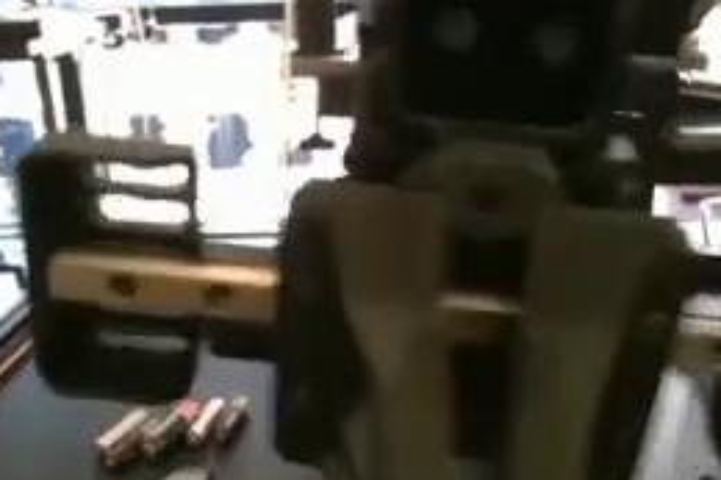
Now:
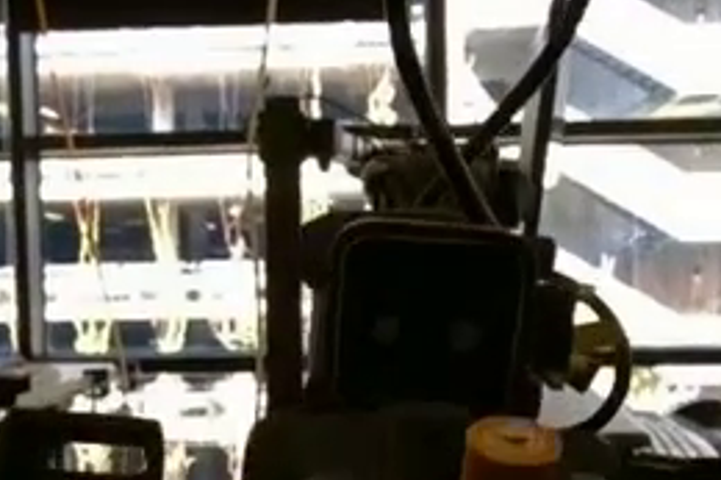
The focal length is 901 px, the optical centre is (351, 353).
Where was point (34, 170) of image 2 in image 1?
out of view
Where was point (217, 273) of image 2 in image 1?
out of view
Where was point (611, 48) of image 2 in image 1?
out of view
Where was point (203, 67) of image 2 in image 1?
out of view
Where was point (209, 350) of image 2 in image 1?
out of view
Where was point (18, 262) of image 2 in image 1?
out of view
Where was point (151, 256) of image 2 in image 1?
out of view
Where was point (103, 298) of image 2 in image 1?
out of view
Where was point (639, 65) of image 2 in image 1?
out of view
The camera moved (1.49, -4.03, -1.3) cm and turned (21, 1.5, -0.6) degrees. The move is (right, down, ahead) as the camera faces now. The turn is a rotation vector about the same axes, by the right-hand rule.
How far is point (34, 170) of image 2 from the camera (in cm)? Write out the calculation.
Same point in image 1: out of view, so can't triangulate
Estimated depth ~ 339.9 cm
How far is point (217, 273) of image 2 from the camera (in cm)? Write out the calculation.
Same point in image 1: out of view, so can't triangulate
Estimated depth ~ 339.7 cm
